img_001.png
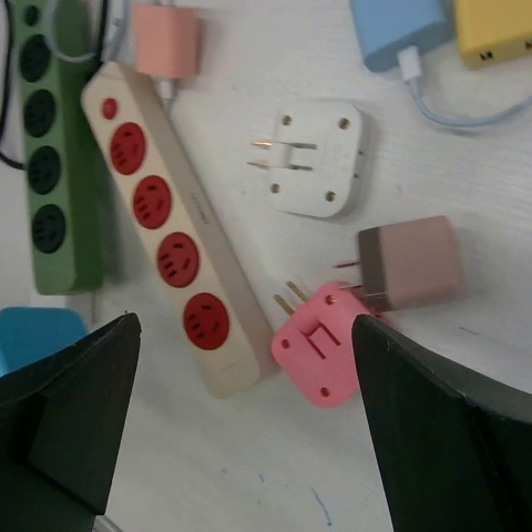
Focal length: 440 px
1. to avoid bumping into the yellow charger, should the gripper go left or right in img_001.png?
Left.
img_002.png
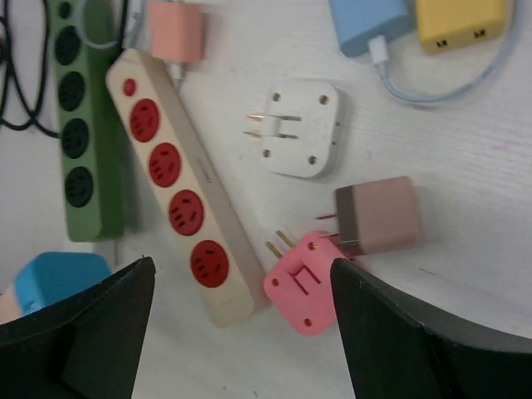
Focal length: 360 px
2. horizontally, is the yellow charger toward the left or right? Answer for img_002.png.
Right.
